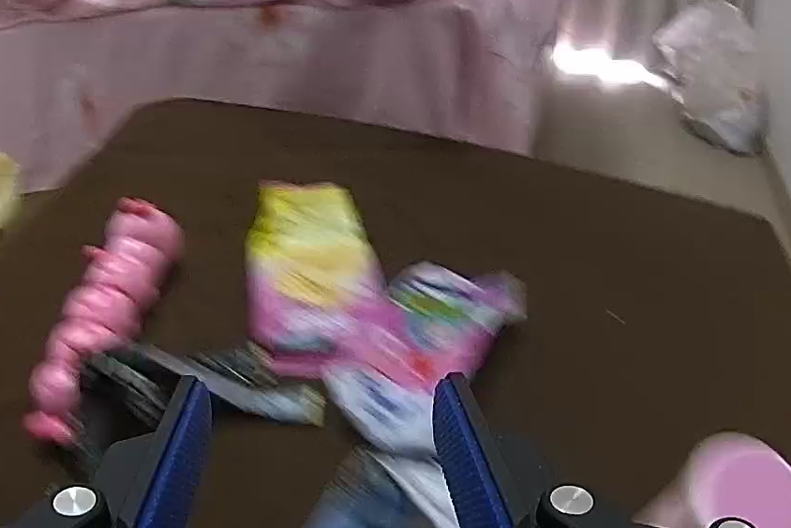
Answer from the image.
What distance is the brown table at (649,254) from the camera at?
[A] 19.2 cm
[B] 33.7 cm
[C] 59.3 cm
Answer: B
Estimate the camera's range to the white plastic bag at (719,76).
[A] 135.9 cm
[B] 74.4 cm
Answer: A
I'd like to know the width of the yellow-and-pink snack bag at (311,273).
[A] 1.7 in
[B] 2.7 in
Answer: B
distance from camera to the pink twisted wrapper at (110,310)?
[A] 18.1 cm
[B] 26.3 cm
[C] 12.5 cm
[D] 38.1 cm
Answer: B
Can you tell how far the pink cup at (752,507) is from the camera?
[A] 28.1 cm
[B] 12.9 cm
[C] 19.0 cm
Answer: B
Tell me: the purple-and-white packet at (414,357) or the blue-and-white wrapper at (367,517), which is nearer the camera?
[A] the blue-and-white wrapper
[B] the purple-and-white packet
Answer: A
